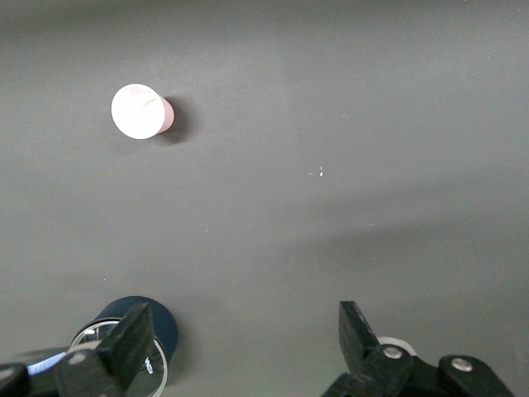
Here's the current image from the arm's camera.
> For alignment with the cup near (142, 115), is a rightward move of the end effector required?
no
> Looking at the wrist camera feed, what's the up/down separation between the cup near (142, 115) and the gripper's pointing line in centimeters? Count up as positive.
16.3
> What's the forward offset of the cup near (142, 115) from the fingertips along the tool axis in centimeters?
32.6
